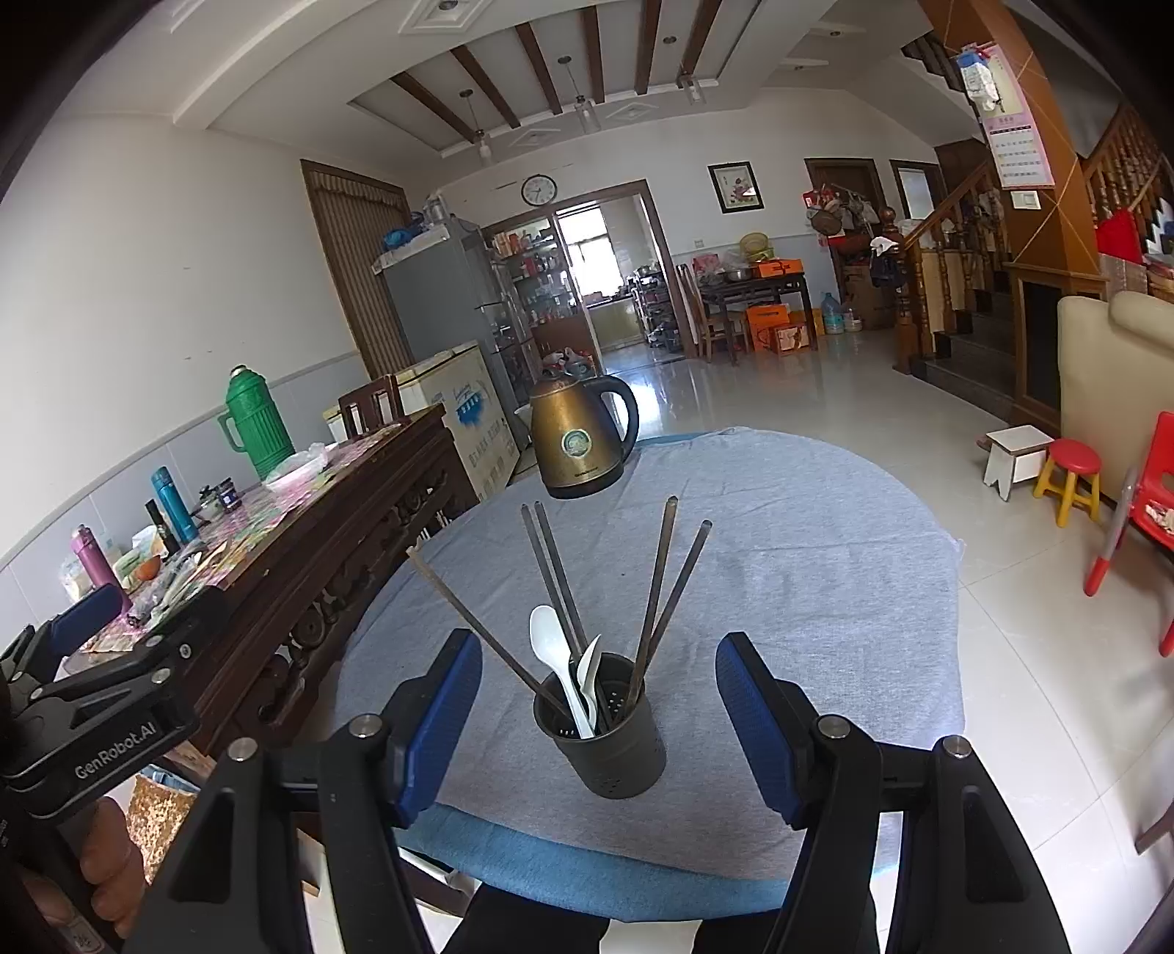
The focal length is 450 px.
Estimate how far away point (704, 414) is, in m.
2.799
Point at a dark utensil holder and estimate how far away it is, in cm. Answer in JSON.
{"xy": [621, 763], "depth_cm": 28.5}
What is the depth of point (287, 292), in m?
1.723
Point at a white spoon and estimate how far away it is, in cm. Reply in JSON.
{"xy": [548, 641], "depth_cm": 32.7}
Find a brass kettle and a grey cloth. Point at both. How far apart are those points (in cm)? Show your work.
Brass kettle: at (580, 452), depth ≈ 78.7 cm
Grey cloth: at (821, 558), depth ≈ 48.0 cm
Offset across the image ≈ 33.2 cm
Depth offset = 78.7 - 48.0 = 30.7 cm
Distance = √(offset across the image² + depth offset²) = √(33.2² + 30.7²) = 45.2 cm
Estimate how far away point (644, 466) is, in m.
0.849
